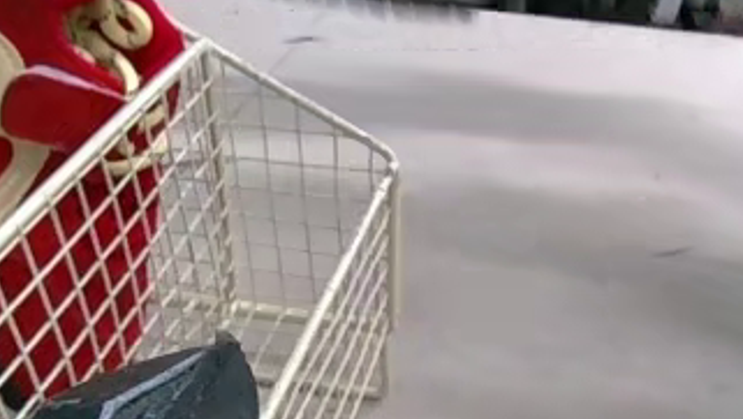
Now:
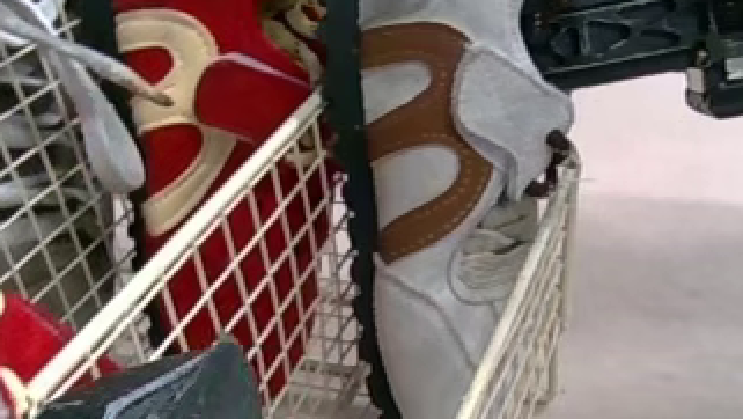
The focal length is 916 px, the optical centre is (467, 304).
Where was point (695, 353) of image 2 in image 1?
[523, 345]
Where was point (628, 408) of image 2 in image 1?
[457, 400]
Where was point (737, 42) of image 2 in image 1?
moved
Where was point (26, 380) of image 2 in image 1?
out of view
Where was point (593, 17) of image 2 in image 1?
moved
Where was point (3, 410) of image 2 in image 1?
out of view
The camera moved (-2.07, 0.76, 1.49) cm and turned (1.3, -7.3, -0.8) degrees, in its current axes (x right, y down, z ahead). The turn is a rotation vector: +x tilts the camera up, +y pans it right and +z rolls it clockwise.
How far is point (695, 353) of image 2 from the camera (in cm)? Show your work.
In image 1: (523, 345)
Lens distortion: small
Without the rotation = (523, 345) rotated by (-1.3, 7.3, 0.8) degrees = (641, 368)
Parallax in x = 641 - 695 = -54 px
Pixels from centre = 641 - 467 = 174 px
Depth = (focal length × move right - pixels from centre × move ahead) / parallax = (916 × (-2.07) - 174 × 1.49) / (-54) = (-1896.12 - 259.26) / (-54) = -2155.38 / (-54) = 39.9 cm
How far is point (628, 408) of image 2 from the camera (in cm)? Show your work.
In image 1: (457, 400)
Lens distortion: small
Without the rotation = (457, 400) rotated by (-1.3, 7.3, 0.8) degrees = (573, 422)
Parallax in x = 573 - 628 = -55 px
Pixels from centre = 573 - 467 = 106 px
Depth = (focal length × move right - pixels from centre × move ahead) / parallax = (916 × (-2.07) - 106 × 1.49) / (-55) = (-1896.12 - 157.94) / (-55) = -2054.06 / (-55) = 37.3 cm
